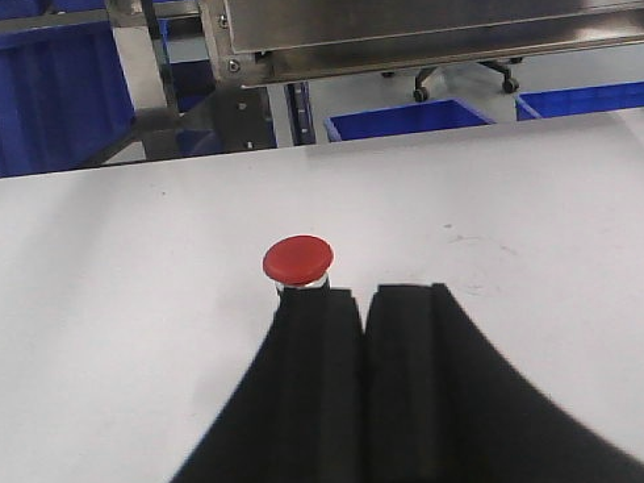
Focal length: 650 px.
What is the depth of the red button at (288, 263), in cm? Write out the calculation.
Physical size ≈ 4.0 cm
Opposite edges: (262, 267), (335, 257)
Size in the image = √((335 - 262)² + (267 - 257)²) = 74 px
Depth = focal length · physical size / size in the image = 650 · 4.0 / 74 = 35.1 cm
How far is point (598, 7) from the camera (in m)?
0.56
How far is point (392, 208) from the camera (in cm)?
50.9
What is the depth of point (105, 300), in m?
0.44
